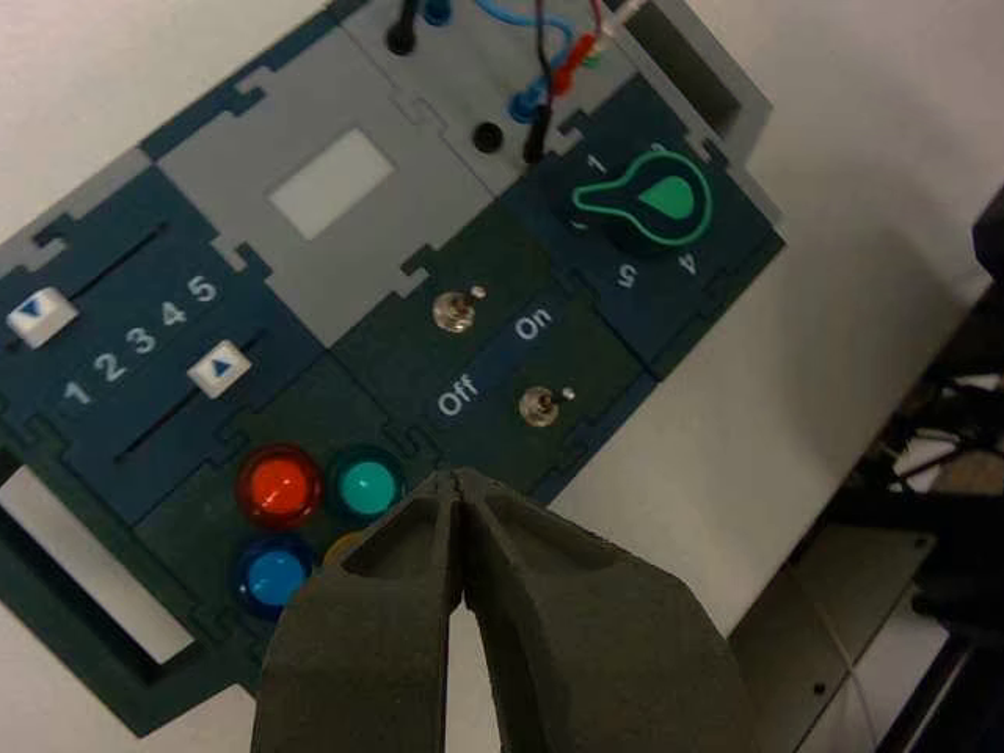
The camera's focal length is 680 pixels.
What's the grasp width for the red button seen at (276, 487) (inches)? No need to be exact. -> 1
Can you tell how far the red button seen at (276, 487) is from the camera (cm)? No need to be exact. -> 25
